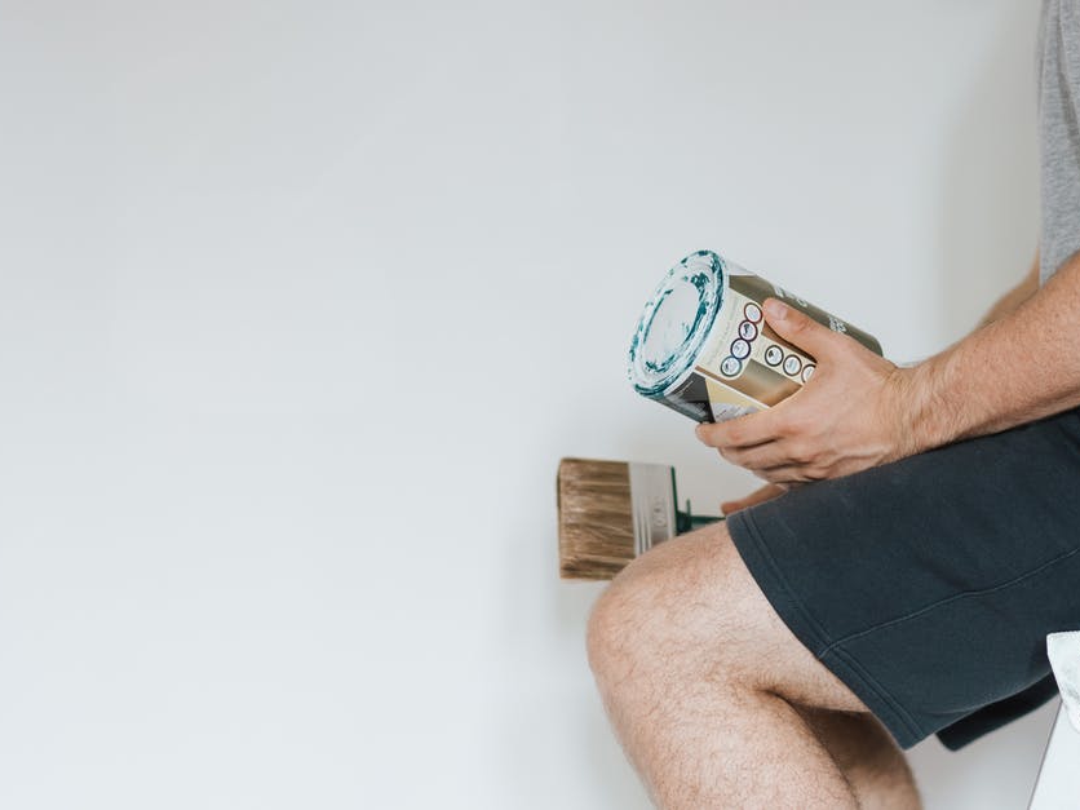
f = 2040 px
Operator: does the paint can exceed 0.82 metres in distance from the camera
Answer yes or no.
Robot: Yes.
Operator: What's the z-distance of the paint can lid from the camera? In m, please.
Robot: I'd say 1.29 metres.
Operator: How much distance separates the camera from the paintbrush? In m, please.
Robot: It's about 1.46 metres away.
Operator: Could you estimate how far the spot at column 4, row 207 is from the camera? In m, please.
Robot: 1.67 metres from the camera.
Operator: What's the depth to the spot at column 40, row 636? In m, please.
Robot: Looks like 1.63 metres.
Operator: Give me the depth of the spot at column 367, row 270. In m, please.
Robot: That's 1.79 metres.
